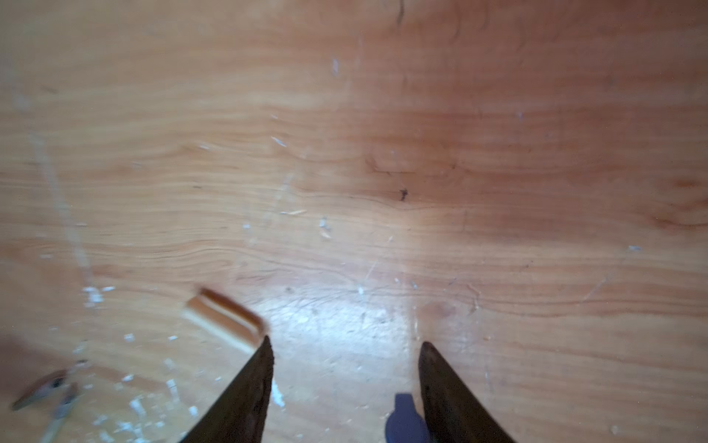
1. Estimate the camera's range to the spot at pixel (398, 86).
Approx. 4.6 in
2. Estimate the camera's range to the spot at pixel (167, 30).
Approx. 5.6 in
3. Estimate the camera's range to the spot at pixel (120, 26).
Approx. 5.9 in
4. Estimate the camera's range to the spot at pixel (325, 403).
Approx. 6.8 in
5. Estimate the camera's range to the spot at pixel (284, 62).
Approx. 5.0 in
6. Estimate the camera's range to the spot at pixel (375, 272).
Approx. 5.5 in
